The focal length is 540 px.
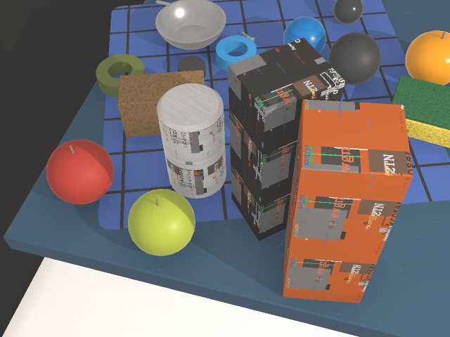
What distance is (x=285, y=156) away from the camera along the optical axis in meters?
0.480

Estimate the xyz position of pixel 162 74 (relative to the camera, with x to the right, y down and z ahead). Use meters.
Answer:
(-0.076, -0.114, 0.654)

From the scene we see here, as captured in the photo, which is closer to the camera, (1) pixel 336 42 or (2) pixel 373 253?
(2) pixel 373 253

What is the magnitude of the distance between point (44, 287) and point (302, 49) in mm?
1020

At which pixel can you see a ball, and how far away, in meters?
(355, 57), 0.667 meters

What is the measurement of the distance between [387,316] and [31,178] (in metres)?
0.892

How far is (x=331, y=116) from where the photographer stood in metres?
0.399

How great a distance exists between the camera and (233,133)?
512mm

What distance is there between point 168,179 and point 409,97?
11.98 inches

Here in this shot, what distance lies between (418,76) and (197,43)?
0.948 feet

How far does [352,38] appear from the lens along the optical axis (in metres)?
0.673

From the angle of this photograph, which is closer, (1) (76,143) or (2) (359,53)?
(1) (76,143)

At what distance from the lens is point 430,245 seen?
22.46 inches

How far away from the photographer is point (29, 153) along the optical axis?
1161 millimetres

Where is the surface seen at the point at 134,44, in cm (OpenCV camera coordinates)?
(-13.0, -17.8, 77.8)

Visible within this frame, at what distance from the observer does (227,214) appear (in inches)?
23.60

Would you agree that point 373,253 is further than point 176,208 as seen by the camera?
No

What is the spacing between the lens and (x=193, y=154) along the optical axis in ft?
1.791
